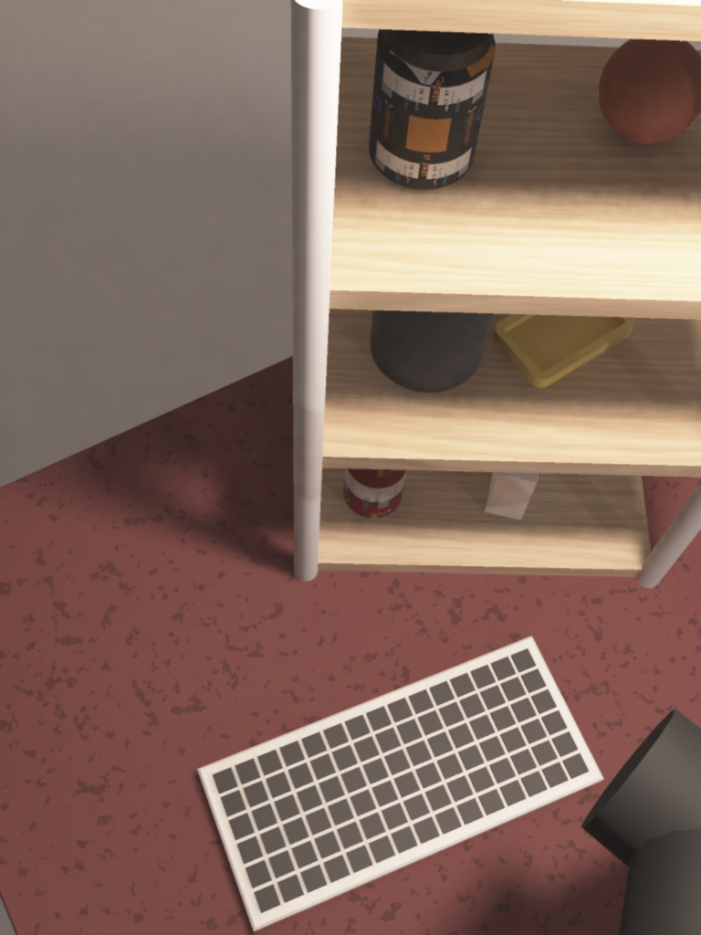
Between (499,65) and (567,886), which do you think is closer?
(499,65)

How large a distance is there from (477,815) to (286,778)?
0.154 m

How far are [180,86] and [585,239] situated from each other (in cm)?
178.1

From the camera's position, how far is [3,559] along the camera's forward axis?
0.982 metres

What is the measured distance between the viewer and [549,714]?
0.922 m

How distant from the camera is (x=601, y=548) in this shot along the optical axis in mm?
992

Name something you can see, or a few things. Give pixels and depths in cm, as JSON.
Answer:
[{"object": "keyboard", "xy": [394, 781], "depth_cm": 89.3}, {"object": "jar", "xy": [428, 104], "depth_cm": 59.1}]

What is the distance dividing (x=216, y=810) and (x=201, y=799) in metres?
0.023

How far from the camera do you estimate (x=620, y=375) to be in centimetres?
84.0

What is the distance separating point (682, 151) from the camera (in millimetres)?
680

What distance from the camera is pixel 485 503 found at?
3.304 ft

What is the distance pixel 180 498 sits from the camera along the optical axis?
1.016 m

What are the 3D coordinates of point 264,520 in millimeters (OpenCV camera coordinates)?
(-78, 48, 1009)

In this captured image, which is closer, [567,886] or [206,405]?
[567,886]

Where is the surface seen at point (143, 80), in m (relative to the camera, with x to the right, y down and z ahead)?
(-0.415, -0.776, 2.243)

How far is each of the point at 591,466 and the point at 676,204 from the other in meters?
0.215

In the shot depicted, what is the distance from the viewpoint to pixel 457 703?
926mm

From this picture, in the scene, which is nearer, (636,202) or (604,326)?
(636,202)
